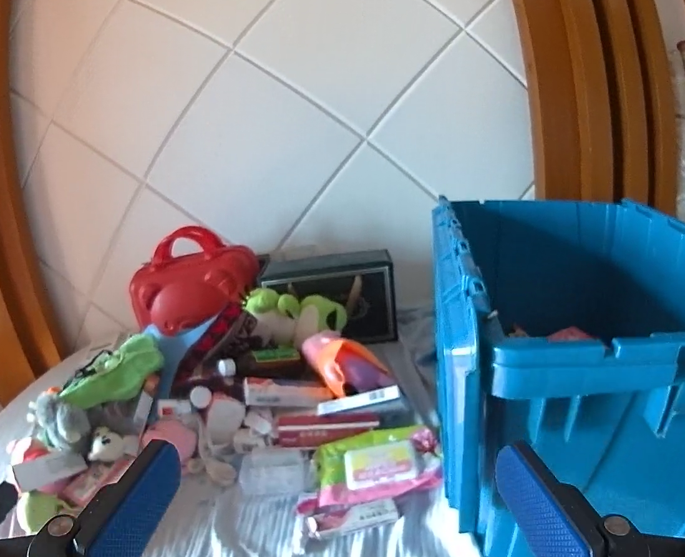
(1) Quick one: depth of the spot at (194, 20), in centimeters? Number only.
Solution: 79.7
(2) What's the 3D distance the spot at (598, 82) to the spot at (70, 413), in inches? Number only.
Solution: 49.5
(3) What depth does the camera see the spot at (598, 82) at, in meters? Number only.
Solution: 0.719
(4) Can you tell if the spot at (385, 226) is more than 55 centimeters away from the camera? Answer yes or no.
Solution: Yes.
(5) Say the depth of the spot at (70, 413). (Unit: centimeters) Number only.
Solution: 40.5
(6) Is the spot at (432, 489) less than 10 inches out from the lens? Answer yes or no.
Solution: No.
